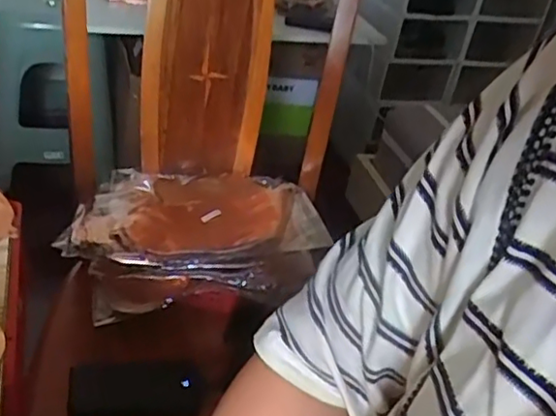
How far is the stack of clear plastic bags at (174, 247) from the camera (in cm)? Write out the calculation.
Edges: (56, 249), (323, 221)
Actual size ≈ 38.5 cm
Size in the image = √((323 - 56)² + (249 - 221)²) = 268 px
Focal length ≈ 640 px
Distance = focal length · actual size / size in the image = 640 · 38.5 / 268 = 91.9 cm
